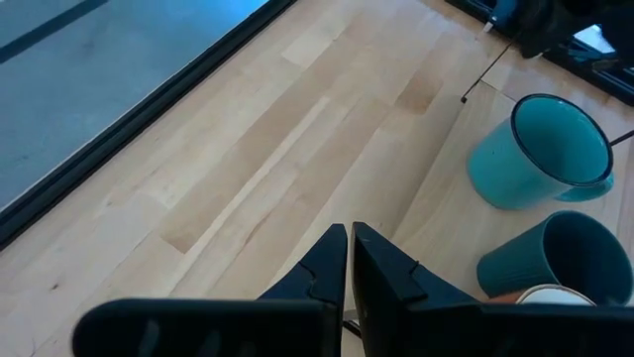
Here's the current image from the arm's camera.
Q1. Which way should the green cup @ 567,253 slide to reach the nearer side edge of the photo, left or right?
A1. right

Q2. Would pulling the green cup @ 567,253 to the right bring it closer to the centre of the photo?
A2. no

Q3. Would turning the camera to the left make the handle @ 581,193 drift toward the edge of the frame?
A3. yes

